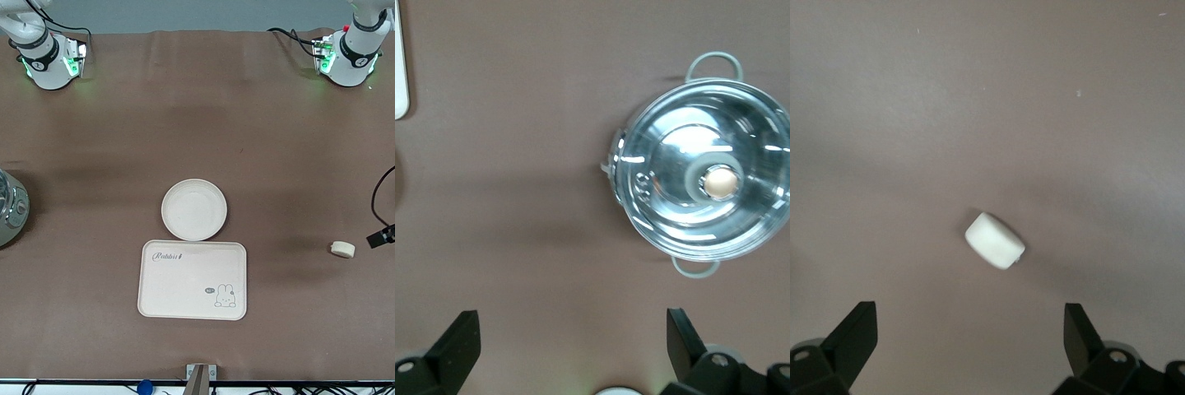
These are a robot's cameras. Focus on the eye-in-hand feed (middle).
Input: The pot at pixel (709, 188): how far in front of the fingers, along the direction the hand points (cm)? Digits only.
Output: 21.6
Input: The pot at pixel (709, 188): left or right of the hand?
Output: right
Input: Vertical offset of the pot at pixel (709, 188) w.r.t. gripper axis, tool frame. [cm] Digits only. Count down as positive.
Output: -4.7
